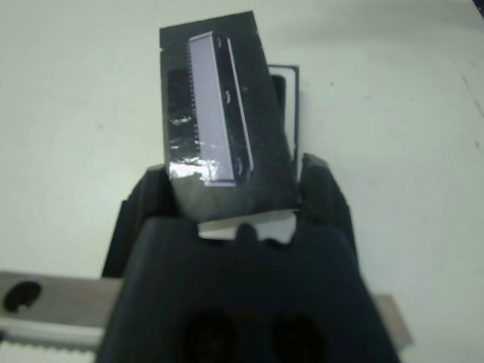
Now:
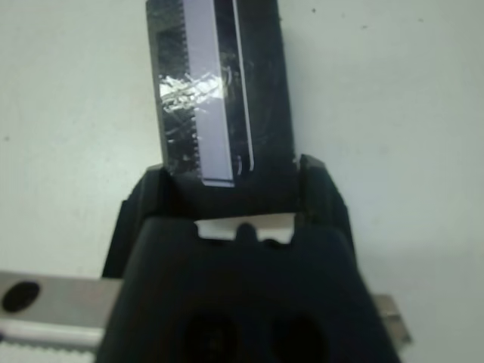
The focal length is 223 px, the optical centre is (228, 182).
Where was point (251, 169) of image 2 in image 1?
moved
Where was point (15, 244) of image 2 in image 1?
[99, 182]
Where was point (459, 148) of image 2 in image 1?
[439, 186]
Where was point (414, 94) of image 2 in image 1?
[407, 144]
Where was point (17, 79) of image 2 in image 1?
[132, 83]
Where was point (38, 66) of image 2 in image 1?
[150, 79]
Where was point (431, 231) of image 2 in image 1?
[411, 240]
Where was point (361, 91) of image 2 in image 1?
[367, 135]
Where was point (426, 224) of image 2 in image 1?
[407, 234]
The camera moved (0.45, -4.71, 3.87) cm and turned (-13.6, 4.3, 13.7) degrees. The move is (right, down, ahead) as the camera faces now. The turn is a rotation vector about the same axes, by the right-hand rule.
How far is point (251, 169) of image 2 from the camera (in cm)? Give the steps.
Match in image 1: it moved, so can't triangulate
Depth by eye ≈ 9.0 cm
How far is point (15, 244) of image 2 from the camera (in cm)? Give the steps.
Match in image 1: (99, 182)
Lens distortion: small
Without the rotation = (99, 182) rotated by (13.6, -4.3, -13.7) degrees = (71, 162)
Shift in y = 162 - 244 = -82 px
Pixels from centre = 162 - 182 = -20 px
Depth = (focal length · move down - pixels from centre · move ahead) / shift = (223 · (-4.71) - (-20) · 3.87) / (-82) = (-1050.33 - (-77.4)) / (-82) = -972.93 / (-82) = 11.9 cm
